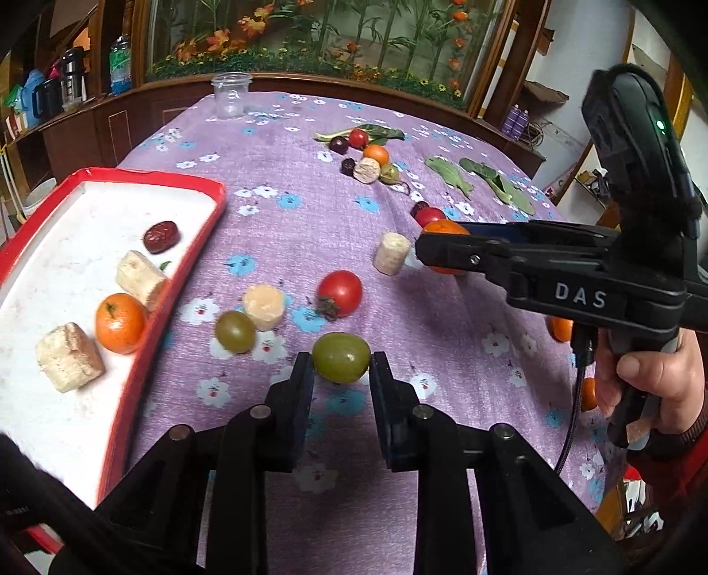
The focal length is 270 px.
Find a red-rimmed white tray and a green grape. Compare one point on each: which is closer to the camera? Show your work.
Red-rimmed white tray: at (177, 203), depth ≈ 21.8 cm
Green grape: at (340, 357), depth ≈ 11.4 cm
Comparison: 11.4 < 21.8
Closer: green grape
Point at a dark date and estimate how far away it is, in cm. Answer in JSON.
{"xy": [161, 235], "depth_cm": 17.0}
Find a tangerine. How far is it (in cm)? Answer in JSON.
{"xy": [120, 323], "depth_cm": 11.0}
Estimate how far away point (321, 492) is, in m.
0.113
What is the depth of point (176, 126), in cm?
33.1
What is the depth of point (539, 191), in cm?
51.5
